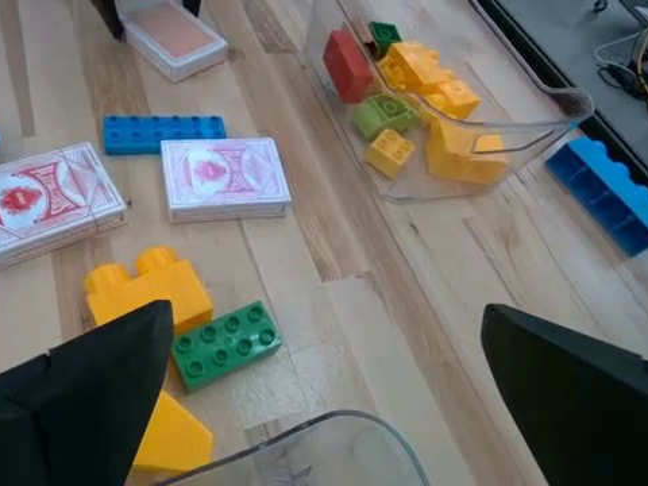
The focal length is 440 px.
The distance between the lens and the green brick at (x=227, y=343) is 0.266 metres.
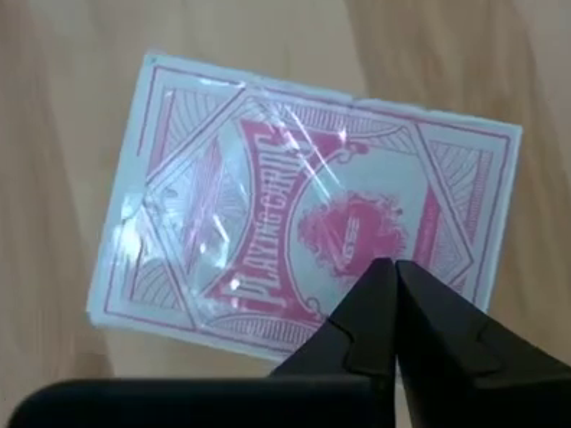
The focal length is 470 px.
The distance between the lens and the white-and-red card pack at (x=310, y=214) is 0.105 metres.
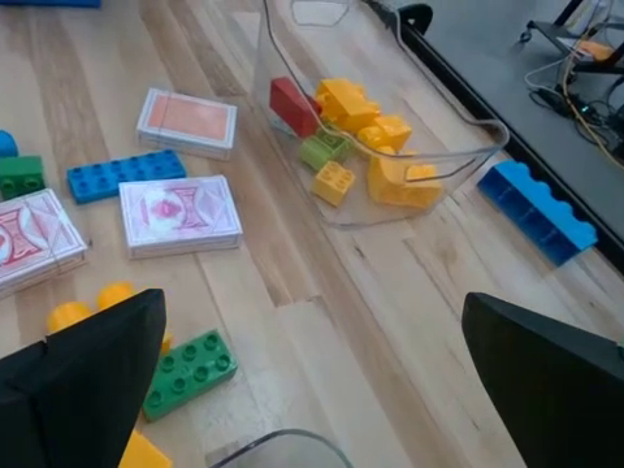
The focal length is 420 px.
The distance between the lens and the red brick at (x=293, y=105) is 0.420 metres.
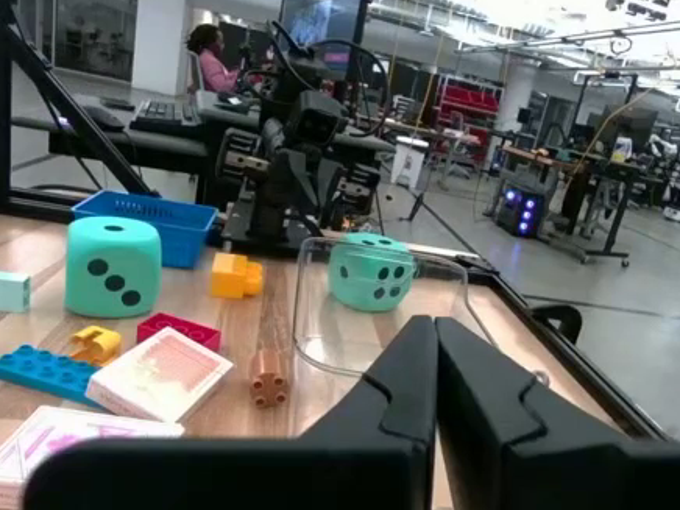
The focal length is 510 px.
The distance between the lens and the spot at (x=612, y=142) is 4.545 metres.
